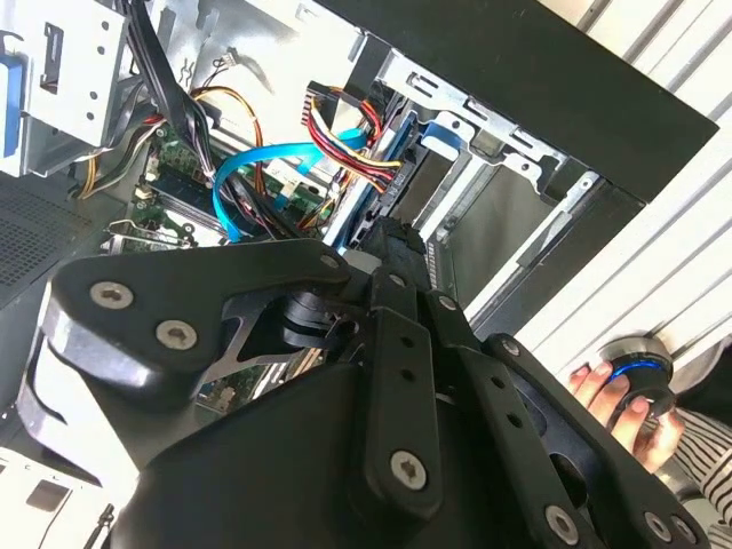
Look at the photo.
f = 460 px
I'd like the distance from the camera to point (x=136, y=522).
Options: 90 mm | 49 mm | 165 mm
49 mm
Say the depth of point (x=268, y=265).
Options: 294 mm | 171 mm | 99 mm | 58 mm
99 mm
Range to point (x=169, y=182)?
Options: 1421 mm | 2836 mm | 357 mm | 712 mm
357 mm
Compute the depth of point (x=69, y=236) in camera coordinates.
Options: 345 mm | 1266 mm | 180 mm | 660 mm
345 mm
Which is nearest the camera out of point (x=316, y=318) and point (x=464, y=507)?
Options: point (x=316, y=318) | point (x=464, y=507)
point (x=464, y=507)
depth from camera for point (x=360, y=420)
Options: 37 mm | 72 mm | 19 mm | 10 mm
72 mm
